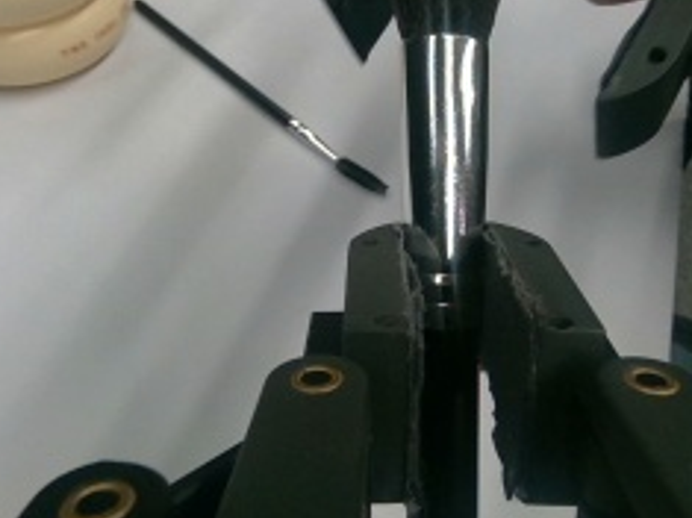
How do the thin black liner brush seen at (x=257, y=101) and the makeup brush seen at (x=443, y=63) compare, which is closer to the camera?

the makeup brush

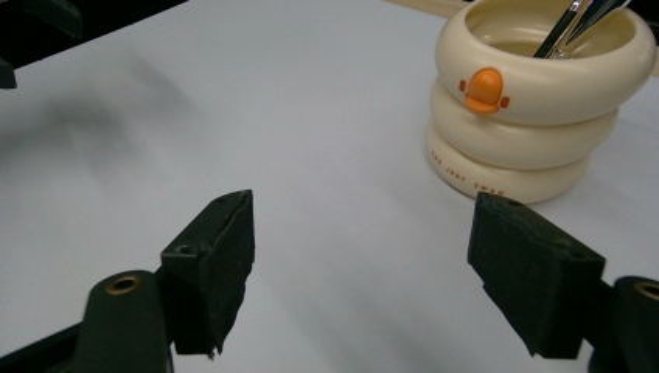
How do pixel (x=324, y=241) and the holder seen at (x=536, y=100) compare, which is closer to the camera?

the holder seen at (x=536, y=100)

